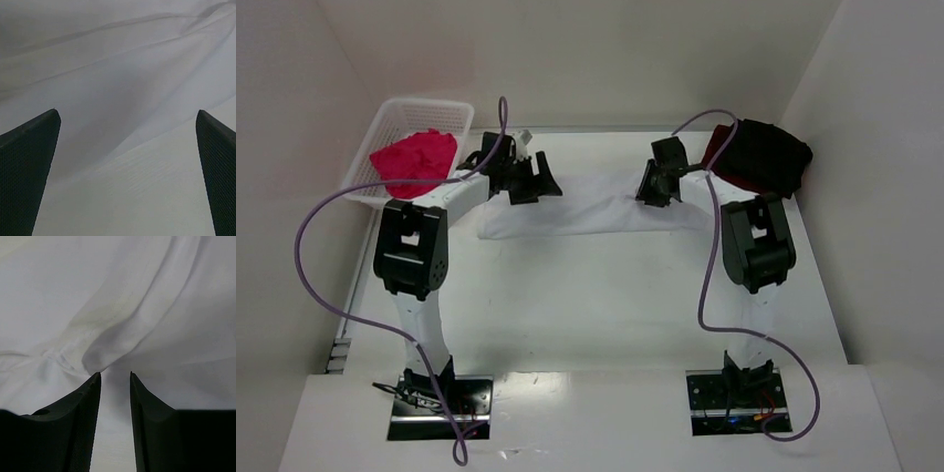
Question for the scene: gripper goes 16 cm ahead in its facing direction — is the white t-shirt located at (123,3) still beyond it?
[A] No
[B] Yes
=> A
